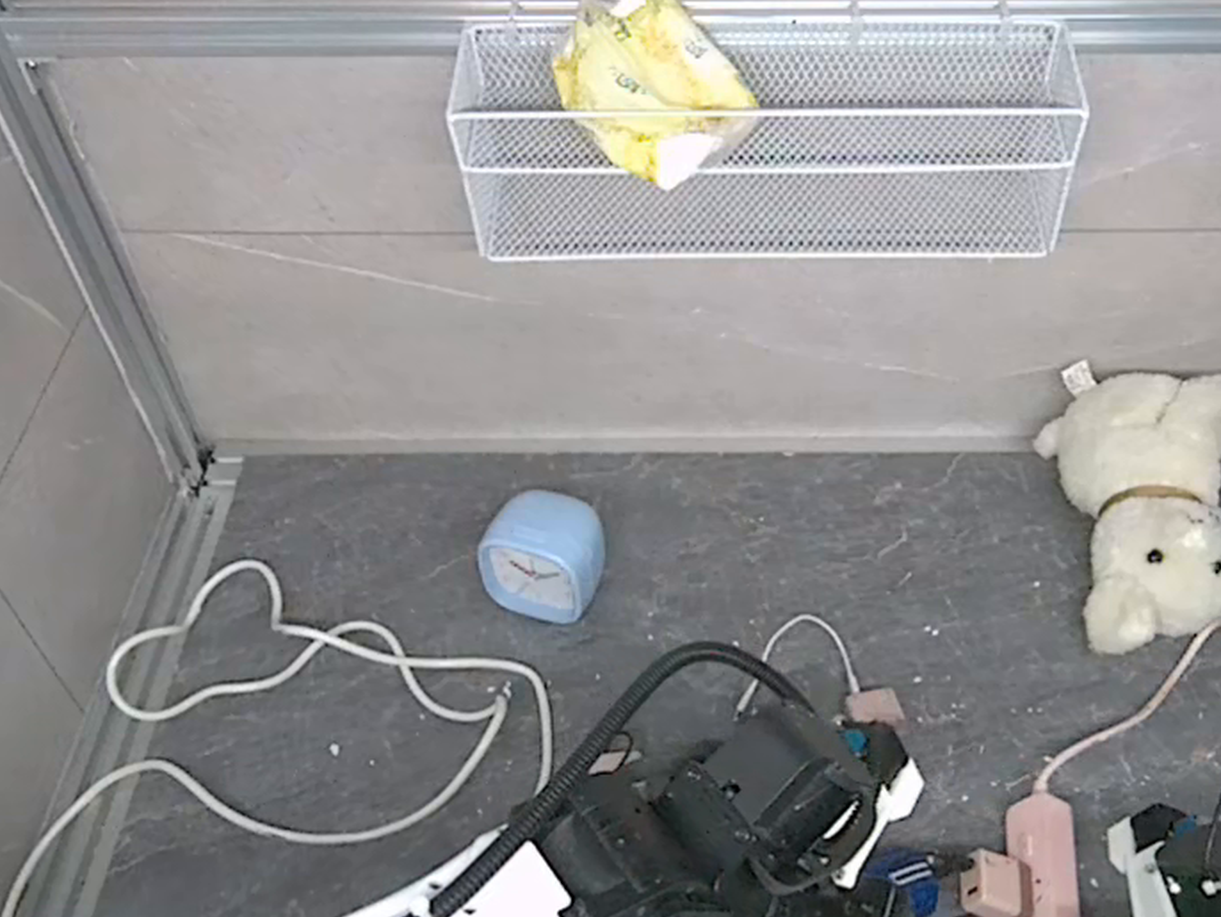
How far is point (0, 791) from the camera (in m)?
0.94
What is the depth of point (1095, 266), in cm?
111.1
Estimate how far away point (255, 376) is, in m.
1.21
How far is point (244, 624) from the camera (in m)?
1.11
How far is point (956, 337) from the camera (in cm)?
118.5
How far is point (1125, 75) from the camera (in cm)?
98.6
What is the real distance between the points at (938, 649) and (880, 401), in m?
0.26
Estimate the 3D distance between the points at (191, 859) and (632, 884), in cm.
58.7
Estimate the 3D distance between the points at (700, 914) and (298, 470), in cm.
82.1
